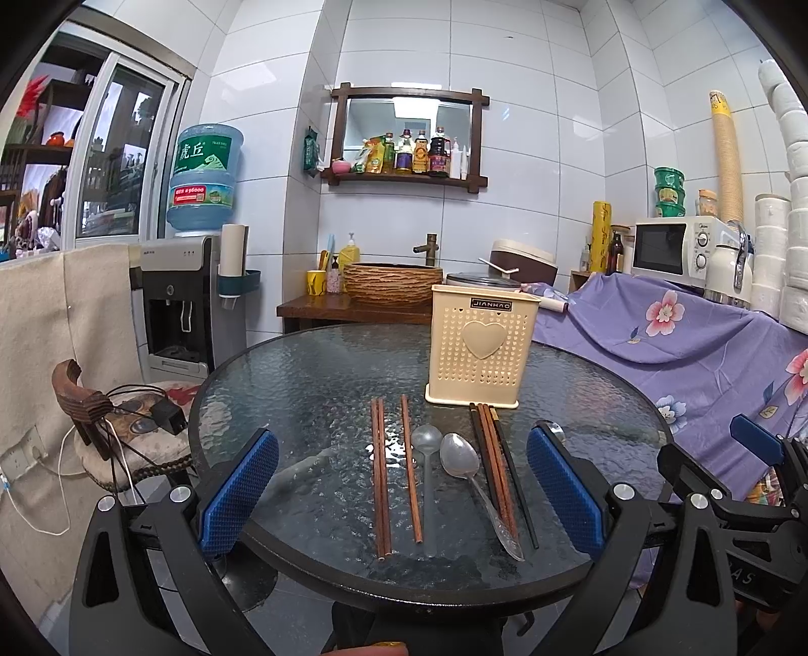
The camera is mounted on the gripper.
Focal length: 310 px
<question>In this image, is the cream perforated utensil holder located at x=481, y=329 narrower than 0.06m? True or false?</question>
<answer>false</answer>
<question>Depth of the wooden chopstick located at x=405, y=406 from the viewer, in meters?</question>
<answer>0.401</answer>
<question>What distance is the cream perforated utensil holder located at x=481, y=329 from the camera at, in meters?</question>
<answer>0.387</answer>
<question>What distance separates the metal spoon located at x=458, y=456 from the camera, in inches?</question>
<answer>11.1</answer>
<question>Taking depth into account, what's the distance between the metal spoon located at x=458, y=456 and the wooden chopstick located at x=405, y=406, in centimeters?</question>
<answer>13.1</answer>
